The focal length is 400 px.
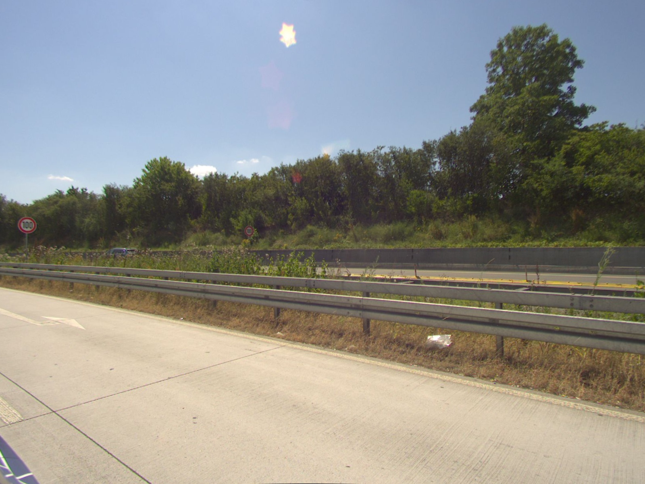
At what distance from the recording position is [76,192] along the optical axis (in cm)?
5507

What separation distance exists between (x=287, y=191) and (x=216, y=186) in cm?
841

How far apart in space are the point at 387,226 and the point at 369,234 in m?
1.33

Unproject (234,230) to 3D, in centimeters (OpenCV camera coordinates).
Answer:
(-751, -95, 3392)

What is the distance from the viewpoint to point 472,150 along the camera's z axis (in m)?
24.4

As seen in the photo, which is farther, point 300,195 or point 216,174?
point 216,174

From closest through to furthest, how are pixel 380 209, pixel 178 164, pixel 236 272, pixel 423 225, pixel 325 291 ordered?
pixel 325 291 < pixel 236 272 < pixel 423 225 < pixel 380 209 < pixel 178 164

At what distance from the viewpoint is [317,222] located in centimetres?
2904

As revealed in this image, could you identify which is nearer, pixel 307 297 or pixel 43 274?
pixel 307 297

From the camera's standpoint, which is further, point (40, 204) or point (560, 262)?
point (40, 204)

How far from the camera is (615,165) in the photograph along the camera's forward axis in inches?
697

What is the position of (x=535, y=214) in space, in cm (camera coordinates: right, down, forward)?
(1086, -135, 2085)

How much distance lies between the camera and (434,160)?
26027mm

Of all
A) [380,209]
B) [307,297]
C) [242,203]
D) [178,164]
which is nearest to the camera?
[307,297]

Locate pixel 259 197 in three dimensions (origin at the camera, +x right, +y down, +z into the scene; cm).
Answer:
(-539, -366, 3408)

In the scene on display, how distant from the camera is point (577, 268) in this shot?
682 inches

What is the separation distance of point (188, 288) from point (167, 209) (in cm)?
3343

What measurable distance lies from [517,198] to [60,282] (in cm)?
2147

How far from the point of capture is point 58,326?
7548 millimetres

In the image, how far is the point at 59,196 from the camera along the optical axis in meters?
52.6

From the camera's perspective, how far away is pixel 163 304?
9423 millimetres

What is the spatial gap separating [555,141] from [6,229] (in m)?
72.1

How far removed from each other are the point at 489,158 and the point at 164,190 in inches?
1152
